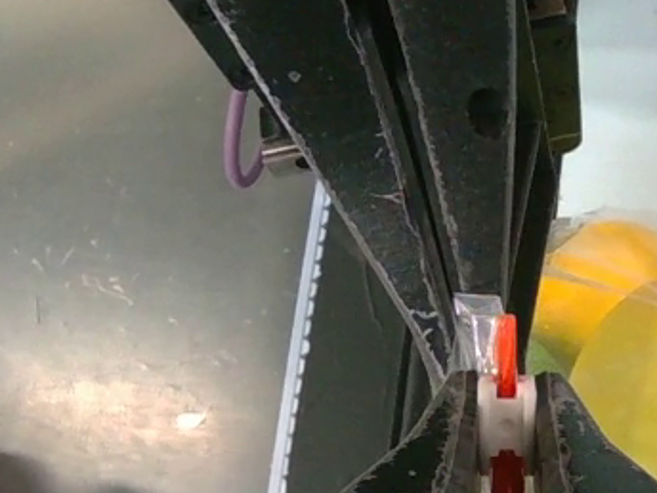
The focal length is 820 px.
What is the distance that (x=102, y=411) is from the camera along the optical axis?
1.703 ft

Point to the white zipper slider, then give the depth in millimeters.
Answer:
[499, 409], 129 millimeters

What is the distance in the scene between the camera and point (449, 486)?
90mm

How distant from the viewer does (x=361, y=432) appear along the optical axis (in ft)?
1.438

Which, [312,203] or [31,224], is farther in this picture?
[31,224]

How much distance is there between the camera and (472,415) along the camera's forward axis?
119mm

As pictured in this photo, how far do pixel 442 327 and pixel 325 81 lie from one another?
5.2 cm

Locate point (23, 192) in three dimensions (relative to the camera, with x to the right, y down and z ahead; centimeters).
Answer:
(-19.4, -3.4, 59.7)

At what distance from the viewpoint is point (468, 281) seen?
156 mm

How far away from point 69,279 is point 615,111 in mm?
351

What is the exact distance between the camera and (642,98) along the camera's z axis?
1.391 ft

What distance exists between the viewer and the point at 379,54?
0.470 ft

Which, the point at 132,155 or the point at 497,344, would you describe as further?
the point at 132,155

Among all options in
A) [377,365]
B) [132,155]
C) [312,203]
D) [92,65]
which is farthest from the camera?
[92,65]

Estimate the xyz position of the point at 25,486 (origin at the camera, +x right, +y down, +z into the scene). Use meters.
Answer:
(-0.175, 0.143, 0.529)

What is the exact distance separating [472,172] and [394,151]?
1.5 cm

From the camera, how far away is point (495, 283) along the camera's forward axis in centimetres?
15.5

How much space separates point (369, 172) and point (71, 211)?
1.487 feet
